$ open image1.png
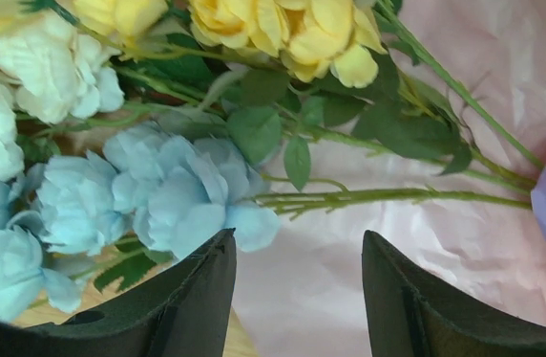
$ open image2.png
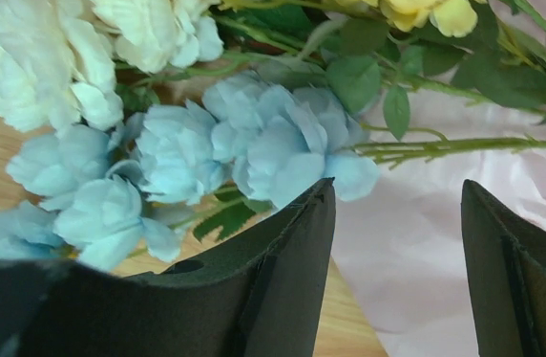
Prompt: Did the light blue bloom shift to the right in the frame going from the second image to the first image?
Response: No.

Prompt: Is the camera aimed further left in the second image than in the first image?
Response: Yes.

